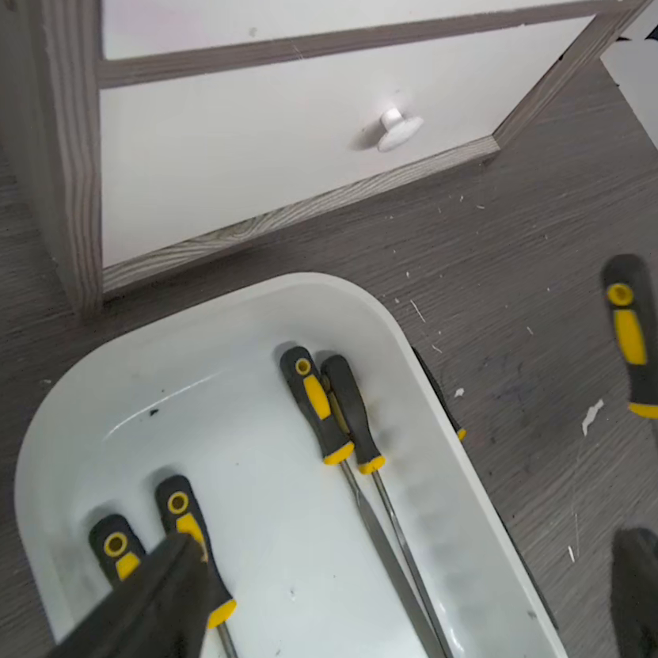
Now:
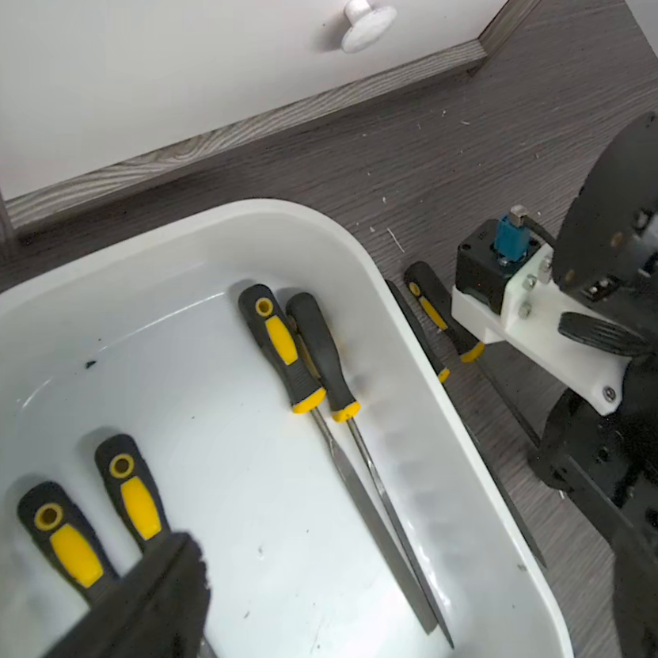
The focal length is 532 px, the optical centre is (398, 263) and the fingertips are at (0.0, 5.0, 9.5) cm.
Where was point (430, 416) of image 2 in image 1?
[448, 471]
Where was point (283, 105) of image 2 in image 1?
[323, 192]
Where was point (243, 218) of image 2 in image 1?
[289, 289]
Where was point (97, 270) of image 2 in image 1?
[169, 331]
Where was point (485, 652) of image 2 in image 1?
out of view
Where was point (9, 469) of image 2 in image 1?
[85, 501]
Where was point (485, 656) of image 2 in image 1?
out of view
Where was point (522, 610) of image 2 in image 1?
out of view
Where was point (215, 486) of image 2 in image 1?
[256, 527]
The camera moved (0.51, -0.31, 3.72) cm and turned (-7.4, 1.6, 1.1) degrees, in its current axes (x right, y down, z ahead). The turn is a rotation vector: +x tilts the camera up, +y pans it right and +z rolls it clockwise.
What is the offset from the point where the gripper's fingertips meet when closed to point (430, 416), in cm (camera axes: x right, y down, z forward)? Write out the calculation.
Same point in image 1: (448, 471)
Lens distortion: small, but non-square pixels can throw off triangulation
Estimated depth ≈ 22.2 cm
Right of the camera ≈ 1.3 cm
Down from the camera ≈ 6.0 cm
From the fingertips = (right, down, depth) - fingertips = (1.3, 6.0, 22.2) - (0.0, 5.0, 9.5) = (1.3, 1.0, 12.7) cm
Would the fingertips close on that exact spot? no
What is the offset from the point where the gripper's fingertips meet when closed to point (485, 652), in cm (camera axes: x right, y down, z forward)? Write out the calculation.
Same point in image 1: out of view, so can't triangulate
Estimated depth ≈ 24.0 cm
Right of the camera ≈ 3.9 cm
Down from the camera ≈ 16.5 cm
From the fingertips = (right, down, depth) - fingertips = (3.9, 16.5, 24.0) - (0.0, 5.0, 9.5) = (3.9, 11.5, 14.5) cm
Would the fingertips close on that exact spot? no
